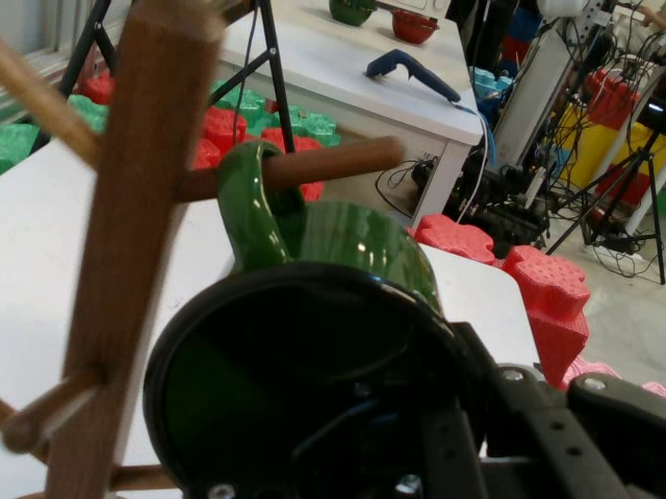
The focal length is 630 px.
<question>Looking at this photo, is the spot at pixel (416, 174) or the spot at pixel (620, 101) farther from where the picture was taken?</question>
<answer>The spot at pixel (620, 101).</answer>
<question>How far is the spot at pixel (579, 178) to the spot at pixel (416, 174)?</question>
<answer>About 1.25 meters.</answer>
<question>Tell me the distance from the viewpoint to the spot at pixel (579, 178).</question>
<answer>About 3.03 meters.</answer>
<question>Compute the norm of the vector from the spot at pixel (649, 285) to the spot at pixel (408, 184).</question>
<answer>About 0.98 meters.</answer>
<question>Of the two, the spot at pixel (214, 417) and the spot at pixel (408, 184), which one is farther back?</question>
<answer>The spot at pixel (408, 184).</answer>
